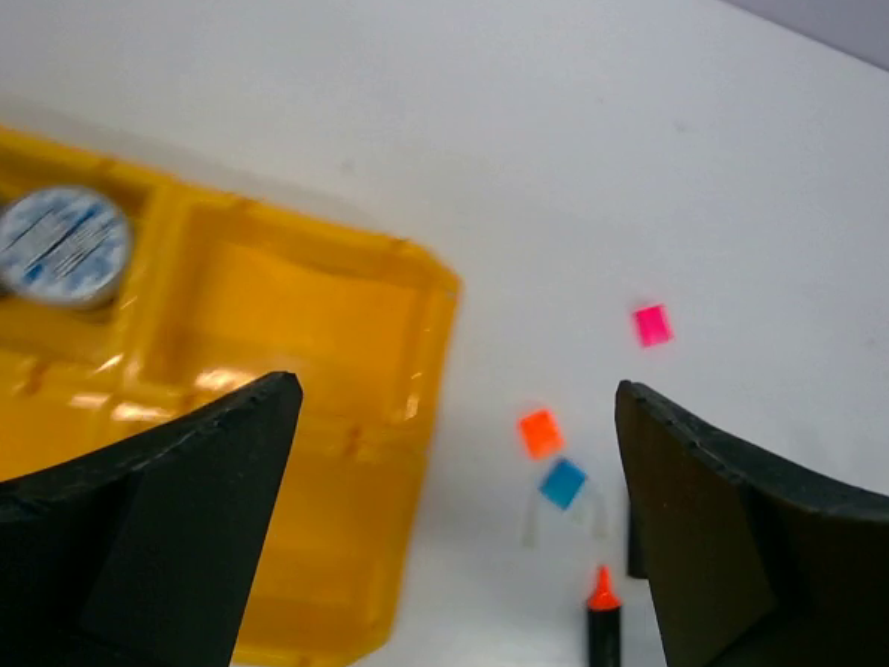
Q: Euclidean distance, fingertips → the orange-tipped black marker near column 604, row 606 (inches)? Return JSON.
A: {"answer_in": 13.9}
